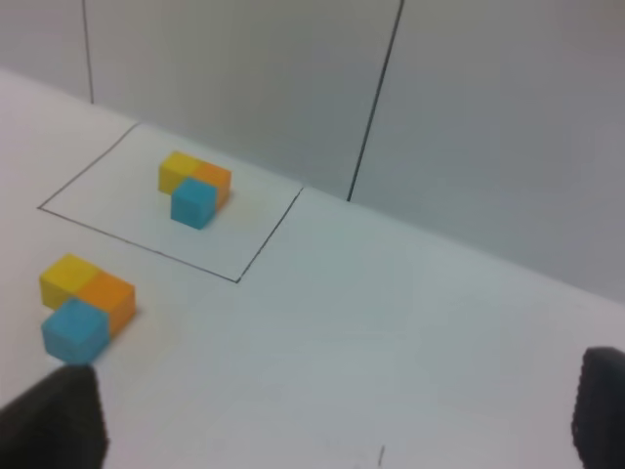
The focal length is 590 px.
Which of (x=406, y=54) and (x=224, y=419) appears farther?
(x=406, y=54)

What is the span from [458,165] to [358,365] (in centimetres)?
27.8

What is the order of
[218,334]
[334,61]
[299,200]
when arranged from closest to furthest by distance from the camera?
[218,334] < [334,61] < [299,200]

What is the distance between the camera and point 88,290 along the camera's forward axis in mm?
563

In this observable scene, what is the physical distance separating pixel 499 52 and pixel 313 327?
35.1 cm

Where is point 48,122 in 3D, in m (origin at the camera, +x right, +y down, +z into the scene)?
(-0.374, -0.165, 0.848)

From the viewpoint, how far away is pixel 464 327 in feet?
2.22

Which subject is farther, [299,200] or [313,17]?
[299,200]

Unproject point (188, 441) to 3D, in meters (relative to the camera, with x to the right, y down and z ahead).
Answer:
(-0.104, 0.174, 0.509)

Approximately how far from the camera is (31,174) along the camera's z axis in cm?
75.9

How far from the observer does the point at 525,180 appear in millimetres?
698

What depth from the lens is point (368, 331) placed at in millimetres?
645

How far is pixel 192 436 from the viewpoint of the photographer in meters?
0.51

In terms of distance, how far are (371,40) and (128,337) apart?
414 mm

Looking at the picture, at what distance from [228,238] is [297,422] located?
263 mm

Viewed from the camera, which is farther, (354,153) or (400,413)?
(354,153)

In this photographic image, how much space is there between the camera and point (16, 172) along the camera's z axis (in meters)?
0.76

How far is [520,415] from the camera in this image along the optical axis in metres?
0.59

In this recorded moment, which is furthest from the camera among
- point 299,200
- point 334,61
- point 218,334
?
point 299,200

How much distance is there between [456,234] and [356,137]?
18.4 centimetres

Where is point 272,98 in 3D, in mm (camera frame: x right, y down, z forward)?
(-48, -180, 757)

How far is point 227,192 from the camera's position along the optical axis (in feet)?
2.52

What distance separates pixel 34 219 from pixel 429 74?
484 mm
